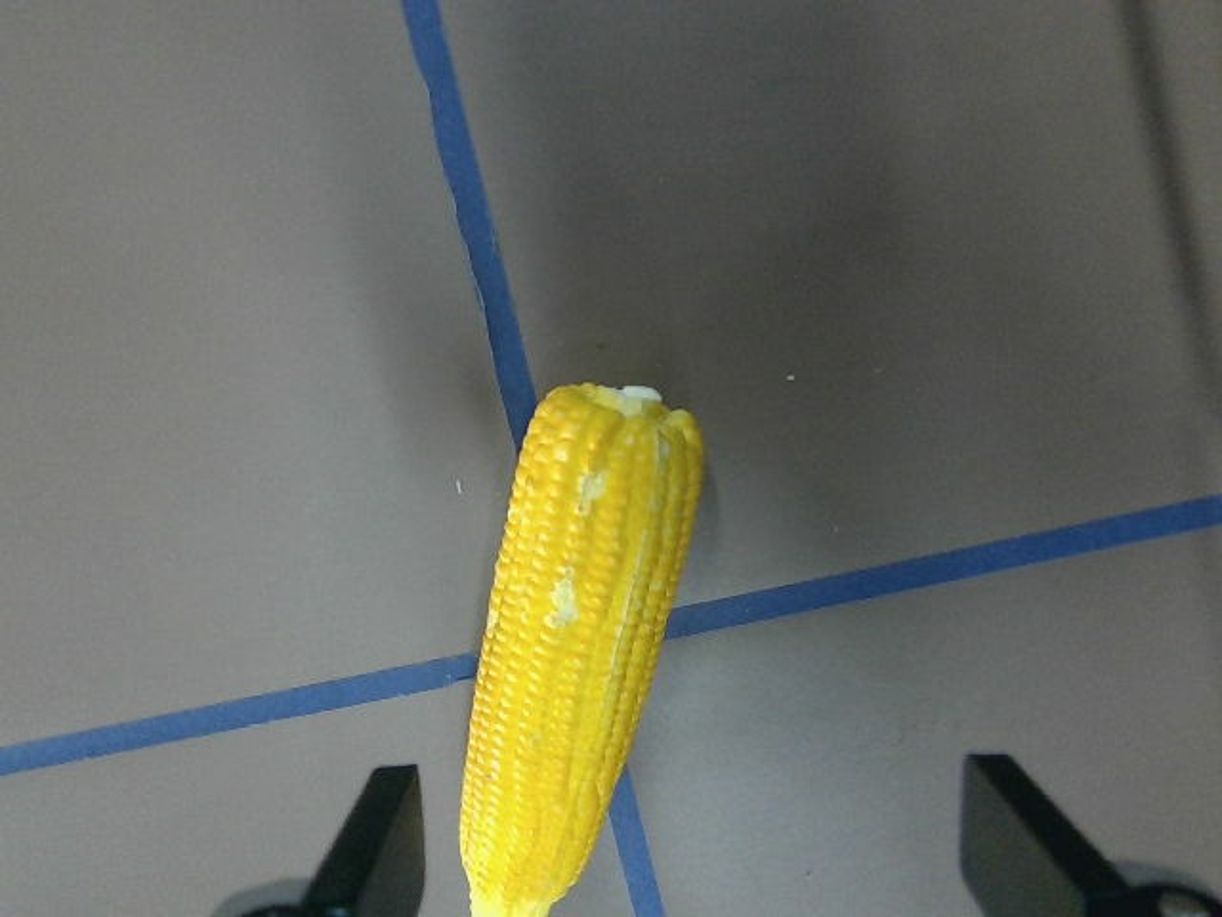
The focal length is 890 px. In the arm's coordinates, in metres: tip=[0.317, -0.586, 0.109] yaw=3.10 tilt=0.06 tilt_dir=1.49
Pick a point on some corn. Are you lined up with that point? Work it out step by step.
Corn: at (608, 476)
Where the gripper would land: (664, 619)
Error right in the picture ≈ -0.015 m
Error up in the picture ≈ 0.042 m
Picture right, in the arm's axes = (cos(yaw), sin(yaw)) = (cos(3.10), sin(3.10)) = (-0.999, 0.042)
Picture up, in the arm's axes = (-sin(yaw), cos(yaw)) = (-0.042, -0.999)
Move = error right * picture right + error up * picture up = -0.015 * (-0.999, 0.042) + 0.042 * (-0.042, -0.999) = (0.013, -0.043) m
Target = tip + move = (0.317, -0.586) + (0.013, -0.043) = (0.330, -0.629) m
Distance to move = sqrt(0.013^2 + (-0.043)^2) = 0.045 m
Lined up (within 0.02 m)? 0.045 >= 0.02, so no
